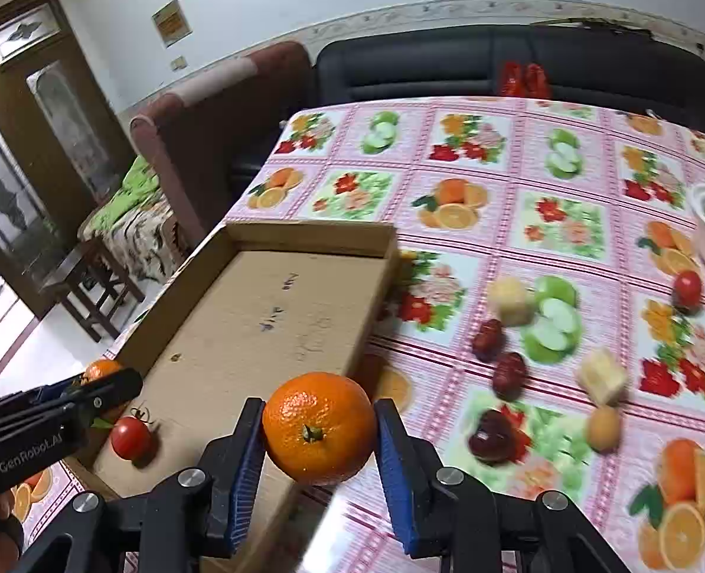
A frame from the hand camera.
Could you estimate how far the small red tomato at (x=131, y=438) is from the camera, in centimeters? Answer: 21.9 cm.
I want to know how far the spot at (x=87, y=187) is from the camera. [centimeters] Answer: 240.0 cm.
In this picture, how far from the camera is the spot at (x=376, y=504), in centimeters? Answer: 18.7 cm.
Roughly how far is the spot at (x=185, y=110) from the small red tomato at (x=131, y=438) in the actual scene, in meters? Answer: 1.274 m.
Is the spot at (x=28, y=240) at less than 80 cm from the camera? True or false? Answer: False.
